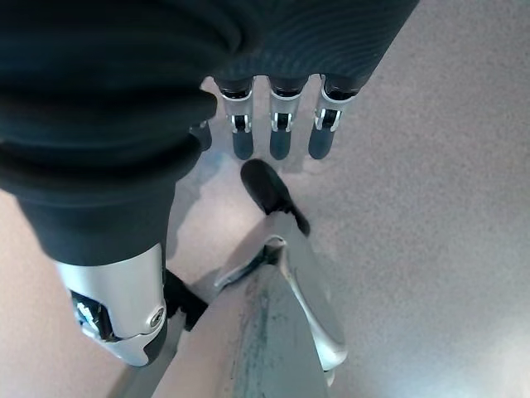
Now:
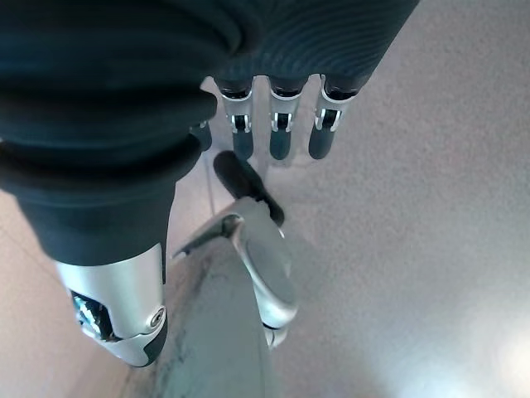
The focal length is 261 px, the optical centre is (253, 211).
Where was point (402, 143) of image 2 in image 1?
[438, 158]
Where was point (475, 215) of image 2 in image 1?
[515, 237]
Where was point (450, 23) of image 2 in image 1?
[493, 36]
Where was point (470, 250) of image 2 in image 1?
[508, 274]
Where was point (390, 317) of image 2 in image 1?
[418, 340]
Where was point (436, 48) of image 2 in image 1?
[478, 61]
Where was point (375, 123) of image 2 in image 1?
[411, 136]
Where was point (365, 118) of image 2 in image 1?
[400, 130]
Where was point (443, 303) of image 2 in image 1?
[476, 329]
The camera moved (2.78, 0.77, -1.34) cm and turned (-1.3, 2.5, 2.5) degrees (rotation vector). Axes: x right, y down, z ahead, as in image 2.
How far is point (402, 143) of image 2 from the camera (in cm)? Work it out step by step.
In image 1: (438, 158)
Lens distortion: small
Without the rotation = (438, 158) rotated by (1.3, -2.5, -2.5) degrees = (420, 146)
Disparity in x = 420 − 402 = 18 px
Pixels from centre = 420 − 253 = 167 px
Depth = (focal length × move right − pixels from centre × move ahead) / disparity = (261 × 2.78 − 167 × (-1.34)) / 18 = (725.58 − (-223.78)) / 18 = 949.36 / 18 = 52.7 cm
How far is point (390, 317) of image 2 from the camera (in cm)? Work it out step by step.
In image 1: (418, 340)
Lens distortion: small
Without the rotation = (418, 340) rotated by (1.3, -2.5, -2.5) degrees = (406, 323)
Disparity in x = 406 − 390 = 16 px
Pixels from centre = 406 − 253 = 153 px
Depth = (focal length × move right − pixels from centre × move ahead) / disparity = (261 × 2.78 − 153 × (-1.34)) / 16 = (725.58 − (-205.02)) / 16 = 930.6 / 16 = 58.2 cm
